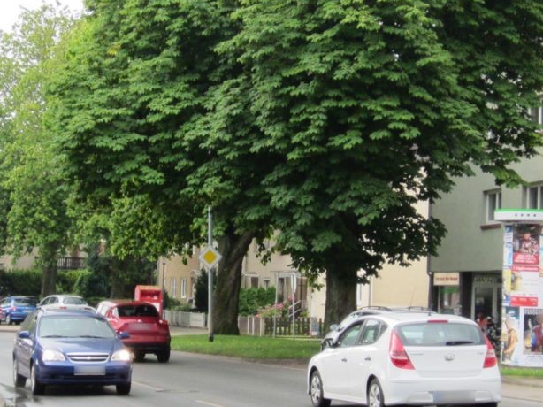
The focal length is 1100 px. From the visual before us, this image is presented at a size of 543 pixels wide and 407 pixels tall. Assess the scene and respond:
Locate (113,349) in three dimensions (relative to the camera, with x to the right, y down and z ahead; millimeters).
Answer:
(-2834, 2628, 19677)

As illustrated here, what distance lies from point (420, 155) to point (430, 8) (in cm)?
354

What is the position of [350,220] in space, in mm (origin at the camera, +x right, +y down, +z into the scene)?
(2052, 447, 28547)

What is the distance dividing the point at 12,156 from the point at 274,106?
39.3 metres

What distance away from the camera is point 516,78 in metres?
28.3

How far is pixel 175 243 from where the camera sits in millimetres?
43430

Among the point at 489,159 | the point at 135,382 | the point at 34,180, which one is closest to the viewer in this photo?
the point at 135,382

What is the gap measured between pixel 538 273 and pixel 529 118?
14.7 ft

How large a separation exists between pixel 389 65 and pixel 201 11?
5663mm

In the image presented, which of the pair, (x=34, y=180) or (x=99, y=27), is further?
(x=34, y=180)

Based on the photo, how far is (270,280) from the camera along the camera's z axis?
67951mm

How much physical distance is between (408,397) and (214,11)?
15.0 m

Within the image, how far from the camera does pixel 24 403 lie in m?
18.4

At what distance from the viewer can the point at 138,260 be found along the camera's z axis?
70.0 metres

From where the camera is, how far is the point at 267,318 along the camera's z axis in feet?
172

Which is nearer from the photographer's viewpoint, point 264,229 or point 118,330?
point 118,330

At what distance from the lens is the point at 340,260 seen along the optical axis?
95.6ft

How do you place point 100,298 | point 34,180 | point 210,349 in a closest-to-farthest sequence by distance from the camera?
point 210,349 < point 34,180 < point 100,298

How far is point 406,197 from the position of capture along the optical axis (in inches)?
1131

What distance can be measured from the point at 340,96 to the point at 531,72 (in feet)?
19.9

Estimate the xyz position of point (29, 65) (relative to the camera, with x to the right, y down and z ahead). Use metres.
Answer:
(-14.32, -8.14, 65.02)

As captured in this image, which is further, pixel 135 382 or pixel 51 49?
pixel 51 49

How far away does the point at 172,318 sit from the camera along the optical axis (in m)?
67.4
